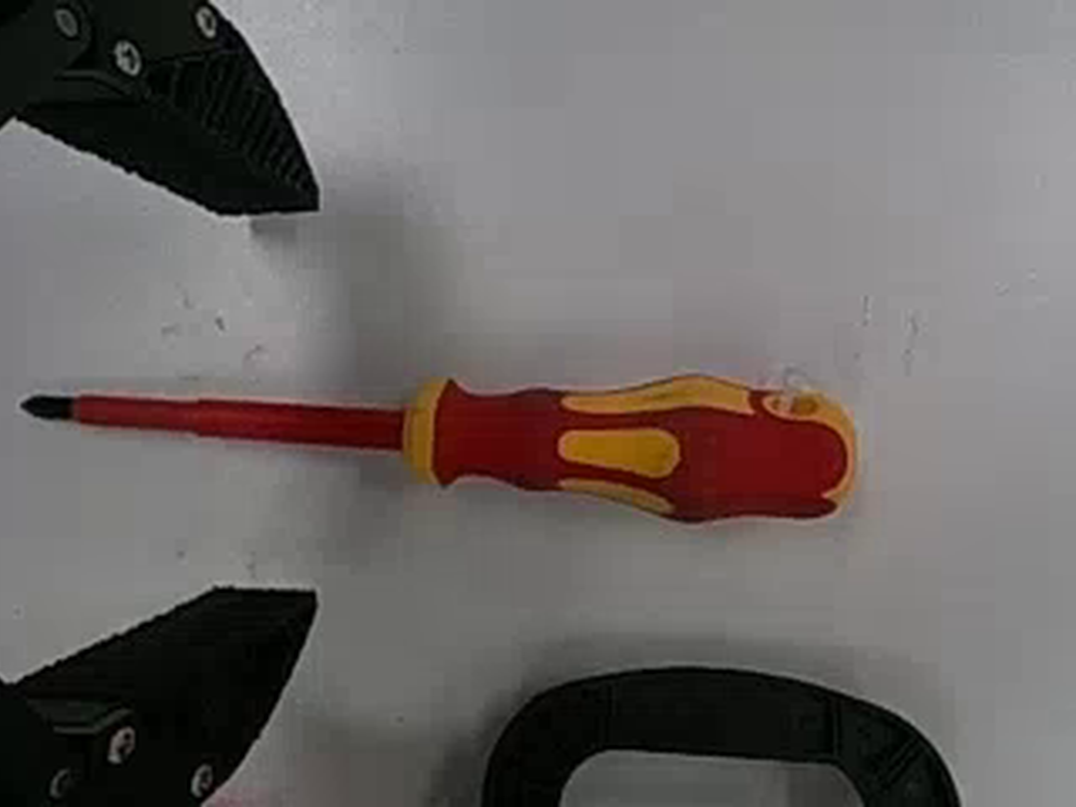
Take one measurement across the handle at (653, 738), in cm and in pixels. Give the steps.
Real size: about 9.9 cm
Opposite edges: (502, 738), (923, 738)
Size in pixels = 923 - 502 = 421 px
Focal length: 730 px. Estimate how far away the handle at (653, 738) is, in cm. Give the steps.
Distance from the camera = focal length * real size / size in pixels = 730 * 9.9 / 421 = 17.2 cm
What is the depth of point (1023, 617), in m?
0.186
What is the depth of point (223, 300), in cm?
18.4
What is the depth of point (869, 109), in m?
0.186
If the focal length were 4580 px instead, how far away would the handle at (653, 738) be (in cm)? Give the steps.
Distance from the camera = focal length * real size / size in pixels = 4580 * 9.9 / 421 = 107.7 cm
